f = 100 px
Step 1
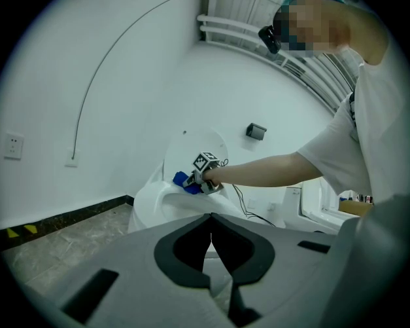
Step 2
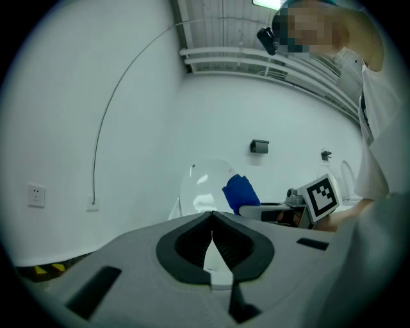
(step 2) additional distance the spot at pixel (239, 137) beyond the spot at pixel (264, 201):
190 mm
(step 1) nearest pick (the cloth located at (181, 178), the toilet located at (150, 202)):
the toilet
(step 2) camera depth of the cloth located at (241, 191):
194 mm
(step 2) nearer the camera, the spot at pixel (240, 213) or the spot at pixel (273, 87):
the spot at pixel (240, 213)
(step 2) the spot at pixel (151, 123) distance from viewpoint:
877 mm
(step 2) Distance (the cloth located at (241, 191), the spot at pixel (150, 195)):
1035 mm
